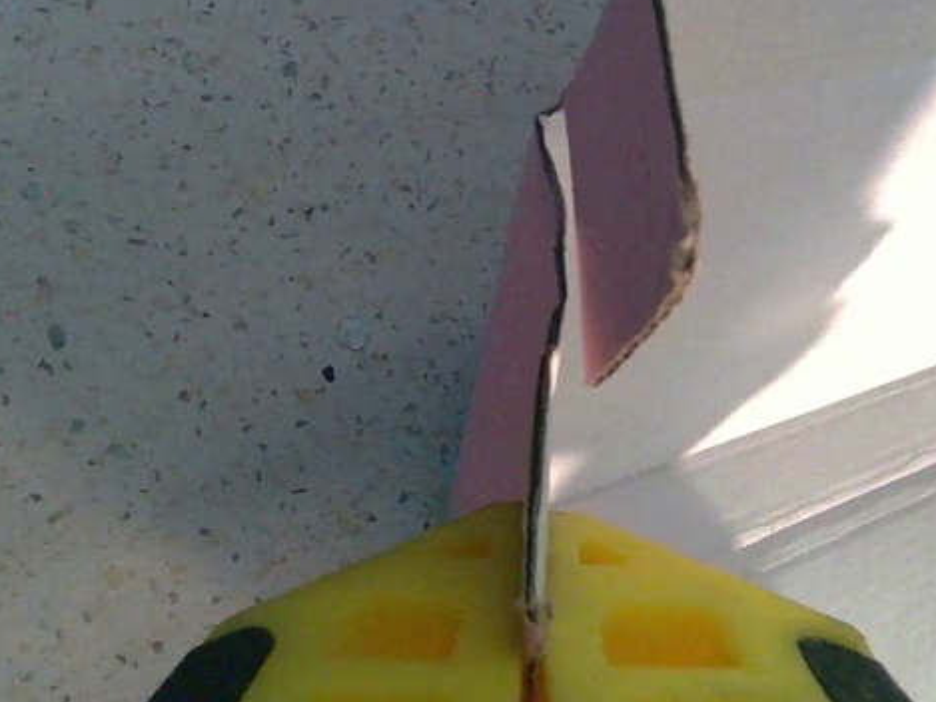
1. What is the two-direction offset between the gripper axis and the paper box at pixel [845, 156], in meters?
0.052 m to the right, then 0.031 m up.
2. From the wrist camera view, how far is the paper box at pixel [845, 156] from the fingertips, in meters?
About 0.083 m.
